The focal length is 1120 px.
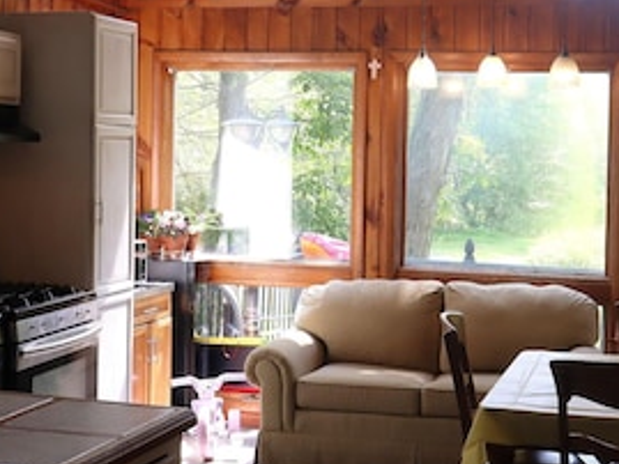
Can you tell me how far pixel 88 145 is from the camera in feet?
17.0

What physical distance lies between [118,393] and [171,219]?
125 cm

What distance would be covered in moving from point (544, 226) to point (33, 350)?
9.61 ft

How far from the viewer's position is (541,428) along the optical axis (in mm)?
3549

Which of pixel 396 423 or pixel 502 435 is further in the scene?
pixel 396 423

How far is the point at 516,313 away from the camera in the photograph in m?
5.66

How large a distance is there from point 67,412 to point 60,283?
2683 millimetres

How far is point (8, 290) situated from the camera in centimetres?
499

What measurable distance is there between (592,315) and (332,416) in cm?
141

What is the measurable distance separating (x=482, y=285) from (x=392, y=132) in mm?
1033

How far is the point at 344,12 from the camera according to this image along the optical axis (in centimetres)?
634

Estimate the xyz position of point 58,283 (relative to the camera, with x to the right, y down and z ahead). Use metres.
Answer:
(-1.17, 0.24, 5.25)

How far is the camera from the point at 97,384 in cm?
520

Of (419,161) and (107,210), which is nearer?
(107,210)

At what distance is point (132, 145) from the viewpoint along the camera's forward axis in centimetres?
557

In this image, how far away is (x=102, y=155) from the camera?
17.3 feet

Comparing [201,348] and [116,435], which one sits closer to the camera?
[116,435]

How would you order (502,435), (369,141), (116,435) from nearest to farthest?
(116,435), (502,435), (369,141)

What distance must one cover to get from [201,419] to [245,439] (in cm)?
44

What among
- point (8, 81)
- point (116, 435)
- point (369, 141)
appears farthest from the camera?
point (369, 141)

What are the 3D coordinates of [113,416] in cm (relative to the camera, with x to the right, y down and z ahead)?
(-45, 43, 260)

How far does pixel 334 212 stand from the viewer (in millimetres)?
6479

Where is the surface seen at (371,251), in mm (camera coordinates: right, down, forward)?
(352, 109, 6361)
